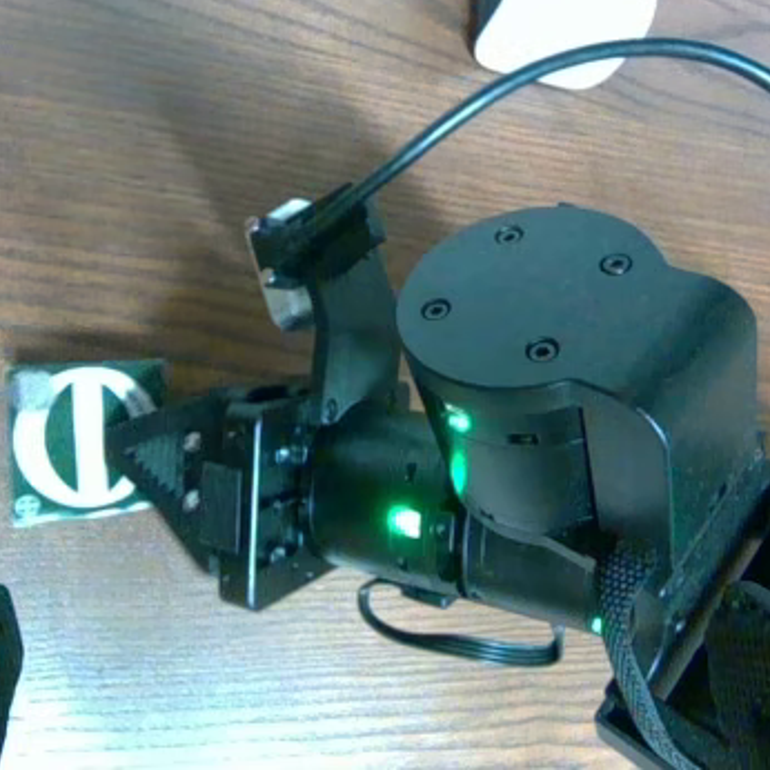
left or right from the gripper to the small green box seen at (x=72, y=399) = left
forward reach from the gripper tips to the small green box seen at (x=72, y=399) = 18.4 centimeters
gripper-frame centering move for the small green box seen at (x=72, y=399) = 11.4 centimeters left, then 6.5 centimeters down
